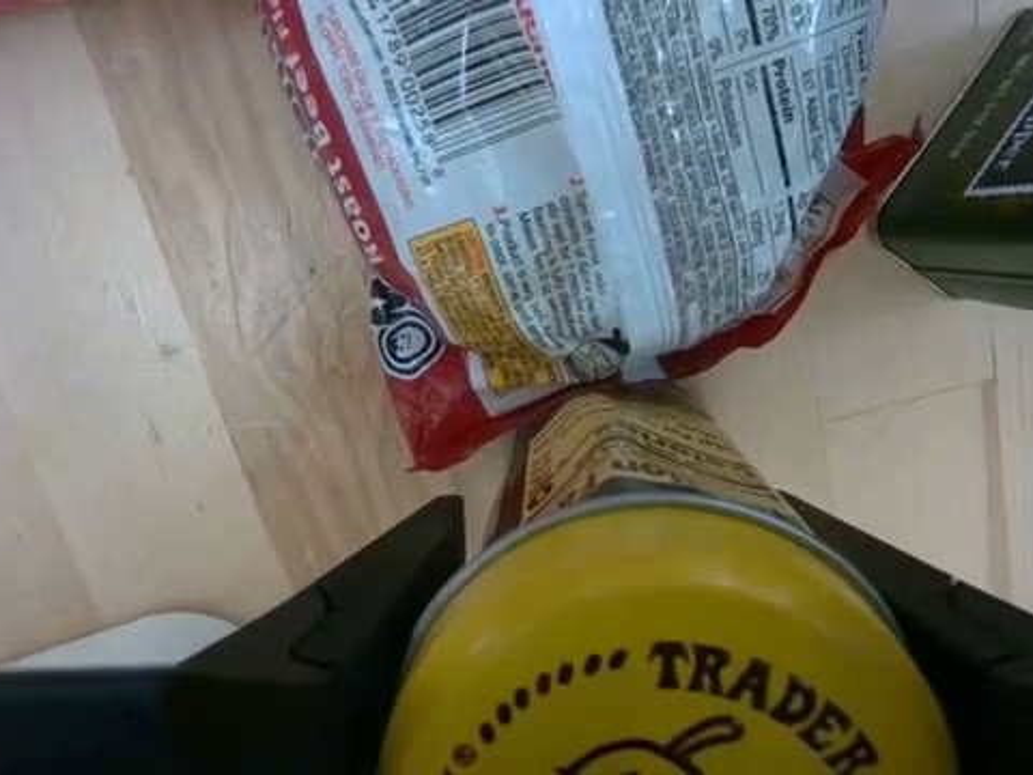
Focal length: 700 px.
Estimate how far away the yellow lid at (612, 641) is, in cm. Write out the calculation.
Physical span: about 4.1 cm
Edges: (422, 641), (898, 641)
Span in the image = 898 - 422 = 476 px
Depth = focal length * physical span / span in the image = 700 * 4.1 / 476 = 6.0 cm
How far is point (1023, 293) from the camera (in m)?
0.130
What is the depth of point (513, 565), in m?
0.061
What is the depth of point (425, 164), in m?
0.116
